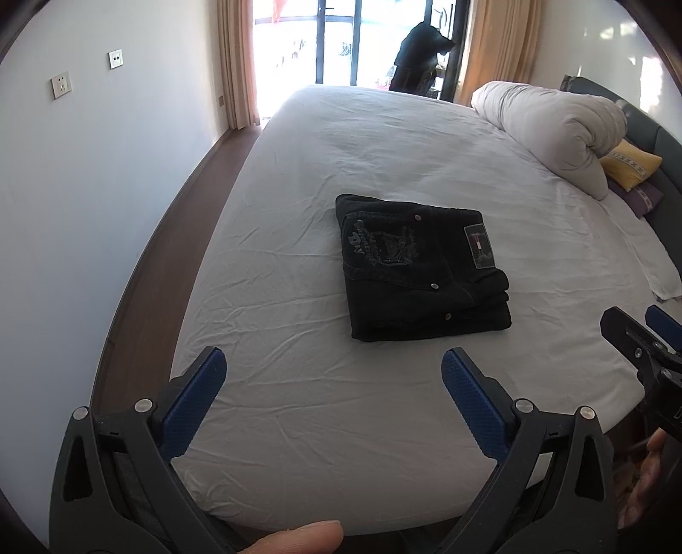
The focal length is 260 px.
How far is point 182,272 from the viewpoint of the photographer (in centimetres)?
111.0

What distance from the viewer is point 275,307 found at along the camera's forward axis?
0.301 metres

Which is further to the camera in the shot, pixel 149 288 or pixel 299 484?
pixel 149 288

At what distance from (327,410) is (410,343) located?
125 millimetres

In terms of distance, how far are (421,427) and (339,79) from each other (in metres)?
2.563

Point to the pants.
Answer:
(419, 266)

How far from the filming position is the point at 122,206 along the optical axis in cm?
90.4

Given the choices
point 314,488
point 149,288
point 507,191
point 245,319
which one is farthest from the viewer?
point 149,288

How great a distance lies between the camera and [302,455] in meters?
0.204

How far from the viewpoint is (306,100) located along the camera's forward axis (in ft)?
2.920

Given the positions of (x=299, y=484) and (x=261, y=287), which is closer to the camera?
(x=299, y=484)

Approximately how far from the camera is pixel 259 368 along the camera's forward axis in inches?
10.22

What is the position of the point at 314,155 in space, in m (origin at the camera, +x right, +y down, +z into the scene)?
(-0.049, -0.275, 0.558)

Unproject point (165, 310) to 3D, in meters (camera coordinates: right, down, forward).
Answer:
(-0.768, 0.162, 0.986)

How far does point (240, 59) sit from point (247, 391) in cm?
232.6

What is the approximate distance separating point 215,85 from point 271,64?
0.604 meters

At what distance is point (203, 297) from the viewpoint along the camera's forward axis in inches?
11.65

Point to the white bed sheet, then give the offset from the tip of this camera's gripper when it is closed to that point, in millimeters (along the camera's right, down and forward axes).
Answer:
(324, 409), offset (-11, 99, 104)

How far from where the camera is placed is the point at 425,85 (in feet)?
4.933
